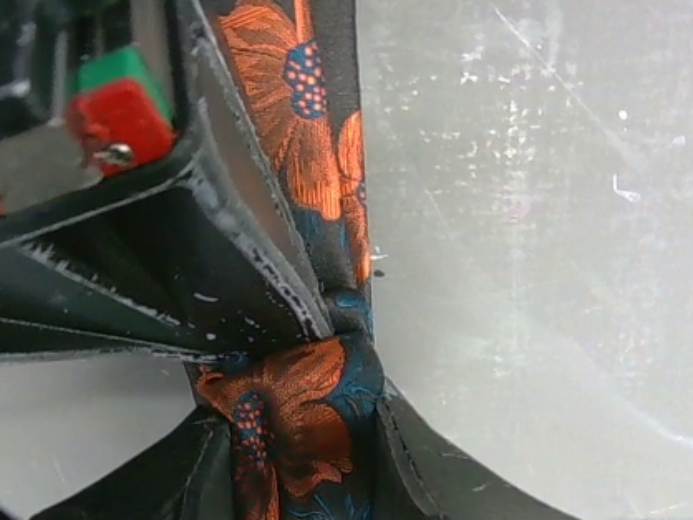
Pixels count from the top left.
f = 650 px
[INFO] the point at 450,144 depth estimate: 13.9 cm
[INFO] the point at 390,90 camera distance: 13.5 cm
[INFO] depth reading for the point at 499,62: 13.5 cm
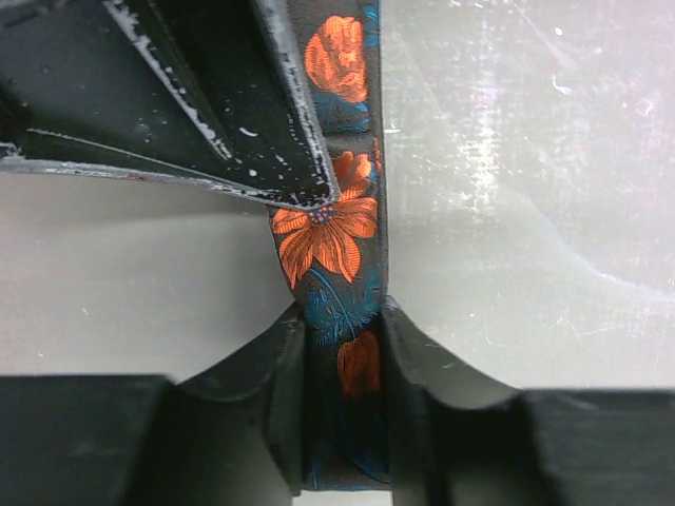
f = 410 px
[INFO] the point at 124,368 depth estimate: 16.2 cm
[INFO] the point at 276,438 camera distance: 7.2 cm
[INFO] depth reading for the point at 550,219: 14.1 cm
